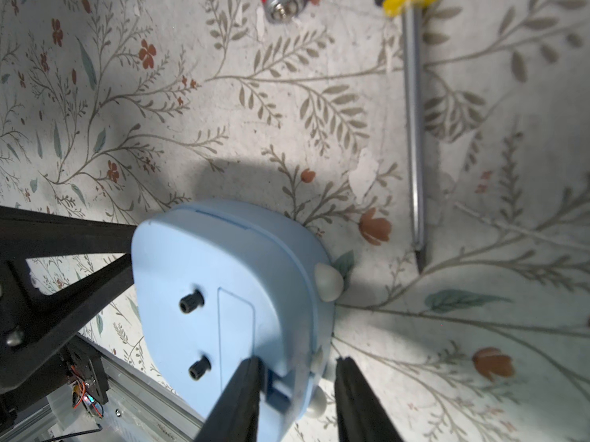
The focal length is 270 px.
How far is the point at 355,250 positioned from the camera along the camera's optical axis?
107 millimetres

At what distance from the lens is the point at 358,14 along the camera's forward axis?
8.5cm

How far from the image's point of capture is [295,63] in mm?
100

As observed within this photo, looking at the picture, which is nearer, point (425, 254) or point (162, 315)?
point (425, 254)

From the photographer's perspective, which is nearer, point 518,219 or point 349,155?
point 518,219

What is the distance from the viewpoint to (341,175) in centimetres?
10.2

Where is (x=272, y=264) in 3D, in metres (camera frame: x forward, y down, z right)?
(0.093, 0.014, -0.008)

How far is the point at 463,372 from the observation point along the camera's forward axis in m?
0.096

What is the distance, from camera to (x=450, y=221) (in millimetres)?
86

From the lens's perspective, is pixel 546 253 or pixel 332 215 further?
pixel 332 215

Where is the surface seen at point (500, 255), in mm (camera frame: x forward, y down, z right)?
(81, 10, 63)

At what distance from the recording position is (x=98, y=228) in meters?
0.129

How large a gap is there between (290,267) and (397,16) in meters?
0.081

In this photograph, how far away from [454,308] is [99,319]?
1.085ft

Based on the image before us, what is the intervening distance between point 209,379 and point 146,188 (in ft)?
0.390

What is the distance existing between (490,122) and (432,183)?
0.022m

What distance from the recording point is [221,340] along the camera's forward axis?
0.104m

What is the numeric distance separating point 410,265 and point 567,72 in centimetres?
6.4

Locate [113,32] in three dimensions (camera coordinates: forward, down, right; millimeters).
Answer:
(155, -101, -104)

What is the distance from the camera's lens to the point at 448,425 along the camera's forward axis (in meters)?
0.104

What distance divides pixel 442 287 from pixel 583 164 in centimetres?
4.9

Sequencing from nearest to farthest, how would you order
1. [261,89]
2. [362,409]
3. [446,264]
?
[362,409] < [446,264] < [261,89]

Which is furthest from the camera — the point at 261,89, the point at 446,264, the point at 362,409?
the point at 261,89
